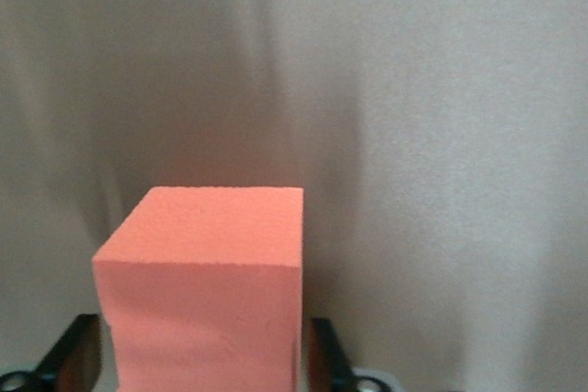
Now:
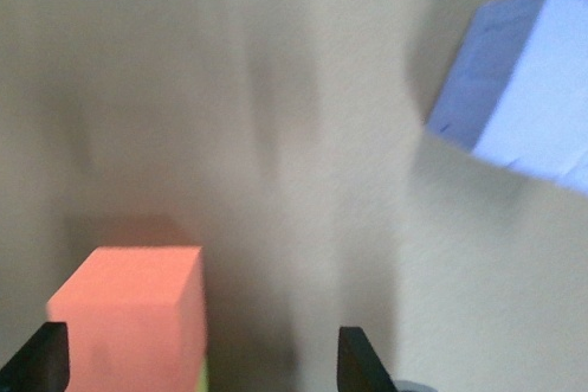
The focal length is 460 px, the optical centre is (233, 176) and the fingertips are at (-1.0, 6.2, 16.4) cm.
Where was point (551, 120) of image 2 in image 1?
out of view
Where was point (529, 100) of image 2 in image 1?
out of view
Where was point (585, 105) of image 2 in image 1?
out of view
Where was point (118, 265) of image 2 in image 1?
[189, 209]
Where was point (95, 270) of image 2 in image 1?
[154, 217]
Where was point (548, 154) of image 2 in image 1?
out of view
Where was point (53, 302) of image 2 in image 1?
[101, 260]
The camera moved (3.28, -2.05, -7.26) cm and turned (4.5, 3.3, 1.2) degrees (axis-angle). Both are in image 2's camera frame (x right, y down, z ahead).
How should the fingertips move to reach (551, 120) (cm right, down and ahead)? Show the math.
Same point in image 1: out of view, so can't triangulate
Depth by eye ≈ 15.9 cm
Right of the camera = (x − centre x) × depth / focal length = (551 − 233) × 15.9 / 460 = 11.0 cm
Down from the camera = (y − centre y) × depth / focal length = (120 − 176) × 15.9 / 460 = -1.9 cm
From the fingertips = (right, down, depth) − fingertips = (11.0, -1.9, 15.9) − (-1.0, 6.2, 16.4) = (12.0, -8.1, -0.5) cm
Is that point where the fingertips would close? no
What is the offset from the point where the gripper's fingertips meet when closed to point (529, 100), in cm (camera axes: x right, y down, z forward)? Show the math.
Same point in image 1: out of view, so can't triangulate
Depth by eye ≈ 15.8 cm
Right of the camera ≈ 10.3 cm
Down from the camera ≈ -2.7 cm
From the fingertips = (right, down, depth) − fingertips = (10.3, -2.7, 15.8) − (-1.0, 6.2, 16.4) = (11.3, -8.9, -0.6) cm
Is that point where the fingertips would close? no
